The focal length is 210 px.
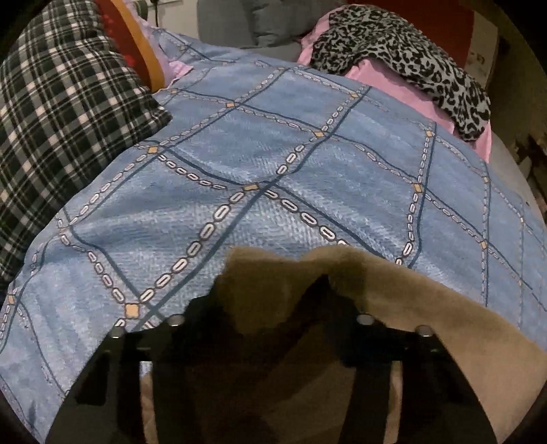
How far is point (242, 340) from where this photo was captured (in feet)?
0.304

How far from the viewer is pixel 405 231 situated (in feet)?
0.531

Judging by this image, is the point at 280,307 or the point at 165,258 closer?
the point at 280,307

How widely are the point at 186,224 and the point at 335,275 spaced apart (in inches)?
4.10

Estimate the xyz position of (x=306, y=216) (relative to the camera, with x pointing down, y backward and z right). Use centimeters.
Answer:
(-0.7, -15.6, 2.6)

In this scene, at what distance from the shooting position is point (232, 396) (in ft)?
0.262

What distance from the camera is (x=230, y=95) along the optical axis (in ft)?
0.871

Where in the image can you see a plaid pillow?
(61, 112)

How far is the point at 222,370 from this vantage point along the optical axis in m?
0.084

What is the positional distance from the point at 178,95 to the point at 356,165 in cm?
30.3

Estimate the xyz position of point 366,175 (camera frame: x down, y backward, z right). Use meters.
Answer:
(-0.050, -0.191, 0.094)

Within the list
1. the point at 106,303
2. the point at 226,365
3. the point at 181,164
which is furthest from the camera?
the point at 181,164

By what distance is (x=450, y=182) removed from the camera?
200 mm

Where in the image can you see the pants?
[450,310]

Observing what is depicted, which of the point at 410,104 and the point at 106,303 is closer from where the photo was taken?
the point at 106,303

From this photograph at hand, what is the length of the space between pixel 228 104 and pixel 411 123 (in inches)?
10.84

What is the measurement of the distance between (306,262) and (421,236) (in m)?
0.134

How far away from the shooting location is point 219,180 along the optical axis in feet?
0.574

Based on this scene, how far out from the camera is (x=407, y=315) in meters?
0.104
